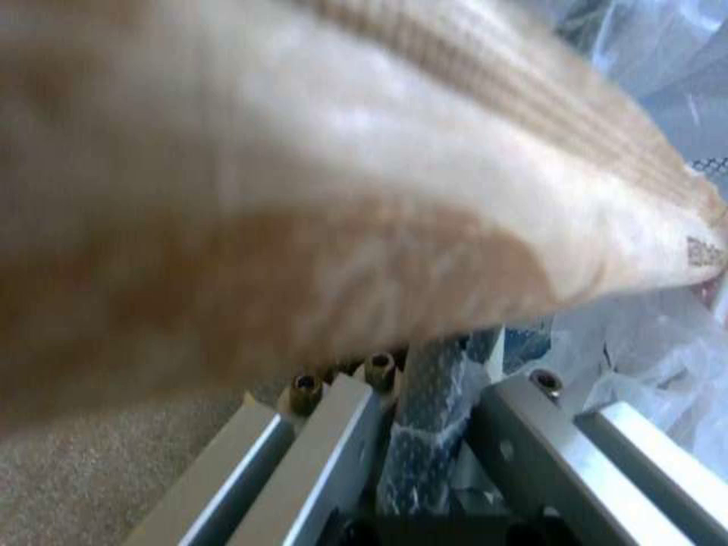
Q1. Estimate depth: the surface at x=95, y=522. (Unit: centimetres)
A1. 27.0 cm

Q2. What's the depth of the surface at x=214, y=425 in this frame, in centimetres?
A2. 31.7 cm

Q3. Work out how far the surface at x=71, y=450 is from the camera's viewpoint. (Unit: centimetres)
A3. 27.6 cm

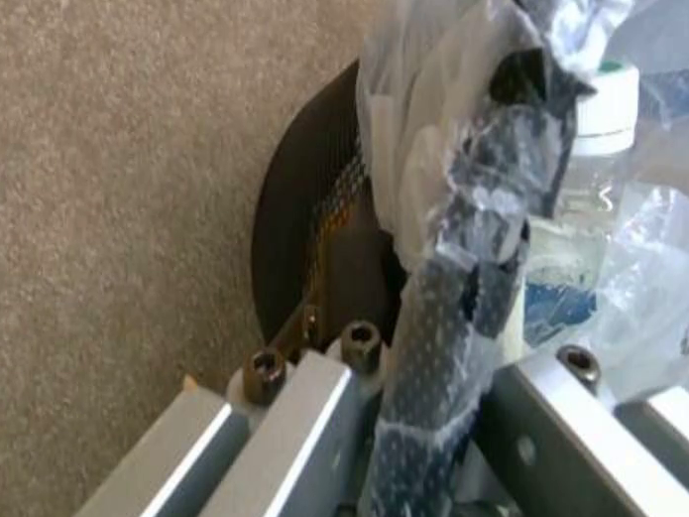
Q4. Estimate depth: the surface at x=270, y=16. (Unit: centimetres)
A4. 37.1 cm

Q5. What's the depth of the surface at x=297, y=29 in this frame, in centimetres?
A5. 37.8 cm

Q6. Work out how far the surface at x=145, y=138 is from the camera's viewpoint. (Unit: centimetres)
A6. 32.0 cm

